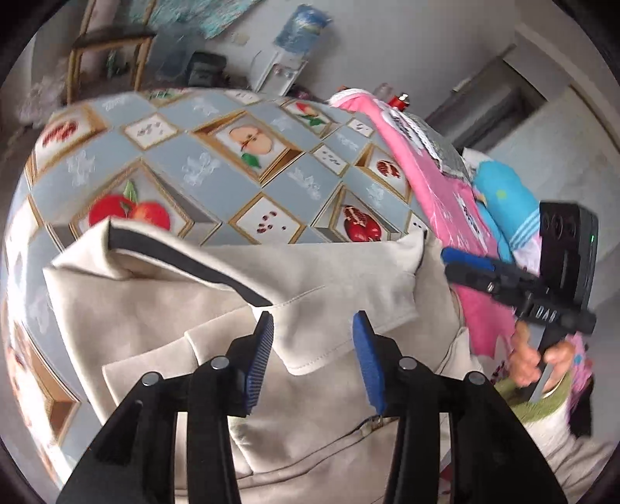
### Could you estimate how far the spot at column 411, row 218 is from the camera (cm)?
41.1 centimetres

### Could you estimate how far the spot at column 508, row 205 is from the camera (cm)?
76.0 centimetres

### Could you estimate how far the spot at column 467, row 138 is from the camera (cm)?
264.8 centimetres

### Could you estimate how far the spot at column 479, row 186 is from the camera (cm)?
89.5 centimetres

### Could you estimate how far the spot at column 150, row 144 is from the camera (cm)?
21.1 centimetres

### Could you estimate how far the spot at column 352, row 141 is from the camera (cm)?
45.9 centimetres

